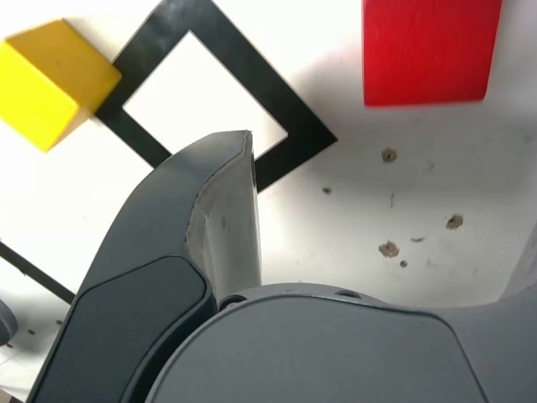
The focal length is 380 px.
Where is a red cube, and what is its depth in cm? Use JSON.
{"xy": [433, 37], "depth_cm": 12.4}
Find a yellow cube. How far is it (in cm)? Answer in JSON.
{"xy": [47, 82], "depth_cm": 16.2}
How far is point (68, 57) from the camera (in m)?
0.177
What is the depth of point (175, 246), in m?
0.076
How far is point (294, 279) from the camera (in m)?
0.258
